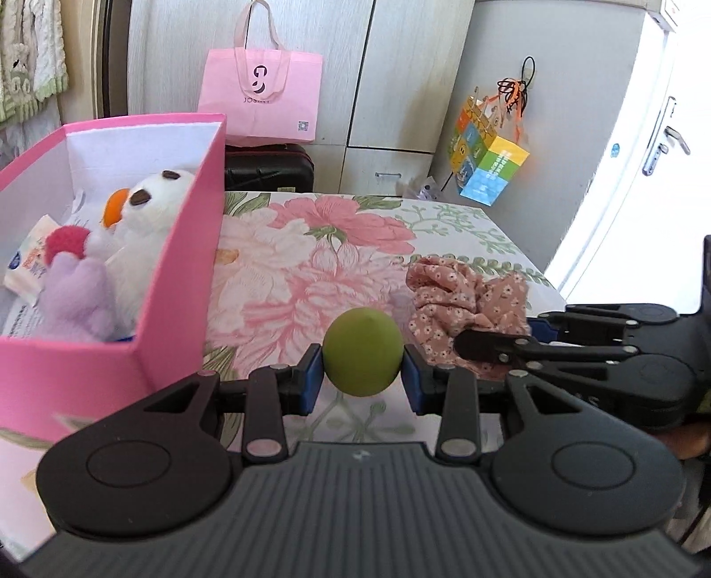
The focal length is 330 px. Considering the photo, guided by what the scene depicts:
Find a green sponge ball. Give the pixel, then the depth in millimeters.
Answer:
(363,351), 132 millimeters

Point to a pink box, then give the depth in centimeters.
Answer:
(178, 285), 14.0 centimeters

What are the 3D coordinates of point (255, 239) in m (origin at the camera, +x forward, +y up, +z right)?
(0.318, 0.035, -0.102)

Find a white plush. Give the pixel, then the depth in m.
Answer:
(142, 222), 0.228 m

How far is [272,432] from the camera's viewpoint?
0.07 metres

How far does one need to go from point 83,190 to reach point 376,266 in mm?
355

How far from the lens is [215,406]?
0.275 ft

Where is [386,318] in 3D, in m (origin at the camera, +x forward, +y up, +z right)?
(0.137, -0.018, 0.012)

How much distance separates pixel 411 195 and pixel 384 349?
3.549 feet

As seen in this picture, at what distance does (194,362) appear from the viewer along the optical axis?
0.571 feet

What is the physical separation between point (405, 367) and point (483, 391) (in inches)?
1.69

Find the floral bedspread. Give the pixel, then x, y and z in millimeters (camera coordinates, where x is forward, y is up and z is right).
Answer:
[311, 262], at (308, 11, -44)

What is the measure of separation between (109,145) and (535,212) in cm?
84.2

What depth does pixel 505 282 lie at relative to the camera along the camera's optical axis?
205mm

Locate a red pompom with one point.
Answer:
[65,240]

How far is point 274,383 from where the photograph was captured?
95 millimetres

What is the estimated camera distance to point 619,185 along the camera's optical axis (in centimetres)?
55.9

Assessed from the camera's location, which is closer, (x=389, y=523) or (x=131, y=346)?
(x=389, y=523)

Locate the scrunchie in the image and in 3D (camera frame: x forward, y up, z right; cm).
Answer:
(462, 298), at (20.4, -1.5, 6.6)

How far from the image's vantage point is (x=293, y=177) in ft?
2.67

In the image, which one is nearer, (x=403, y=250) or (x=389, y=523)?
(x=389, y=523)

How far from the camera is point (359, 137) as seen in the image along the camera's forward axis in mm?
1030

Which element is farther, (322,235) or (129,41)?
(129,41)
